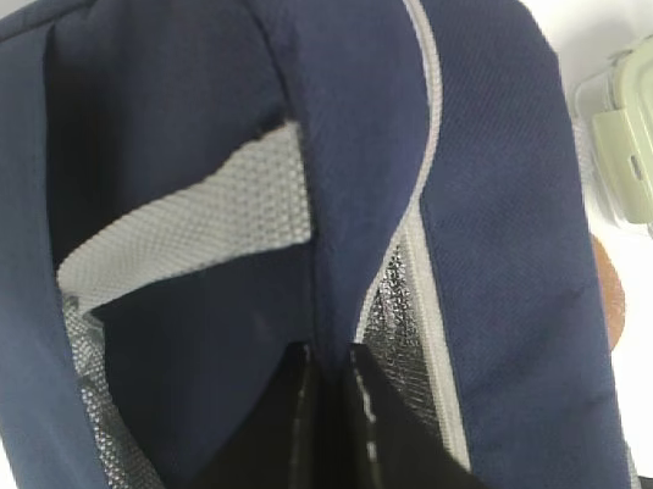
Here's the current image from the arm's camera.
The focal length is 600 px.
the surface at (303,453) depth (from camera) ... 84 mm
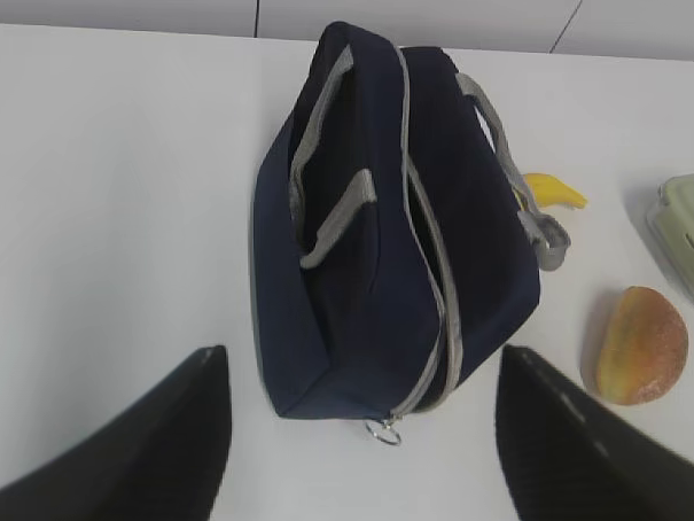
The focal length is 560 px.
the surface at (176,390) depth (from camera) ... 107 mm
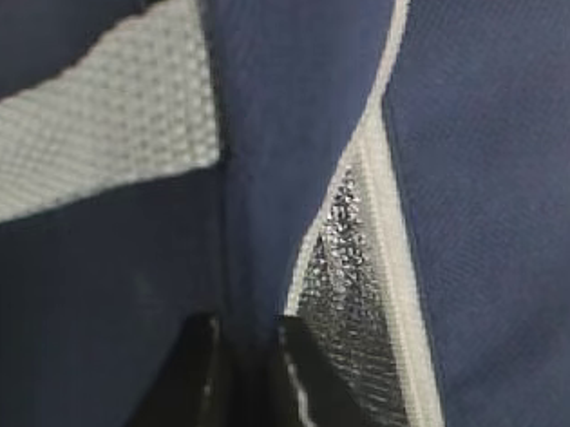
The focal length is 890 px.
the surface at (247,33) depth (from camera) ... 101 mm
